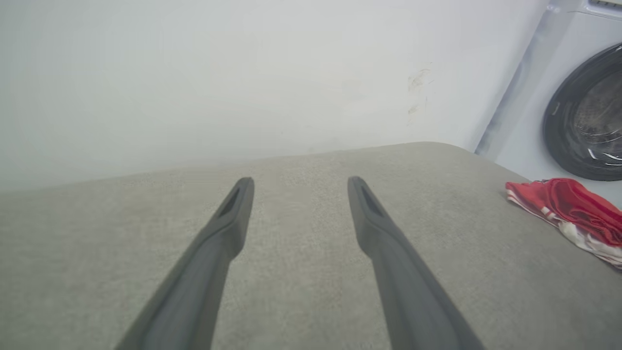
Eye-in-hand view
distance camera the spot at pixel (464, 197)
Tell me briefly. The depth is 352 mm.
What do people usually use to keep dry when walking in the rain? An umbrella or raincoat
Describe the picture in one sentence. A gripper's two grey fingers reach over a plain grey surface by a white wall, with a red and white cloth and a front-loading washing machine at the right.
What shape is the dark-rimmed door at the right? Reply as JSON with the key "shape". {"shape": "round"}
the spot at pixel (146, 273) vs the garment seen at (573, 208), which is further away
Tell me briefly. I think the garment seen at (573, 208).
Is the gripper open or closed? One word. Open
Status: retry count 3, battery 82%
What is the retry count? 3 retries
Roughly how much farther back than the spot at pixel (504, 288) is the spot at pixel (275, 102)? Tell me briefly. 331 mm, approximately.
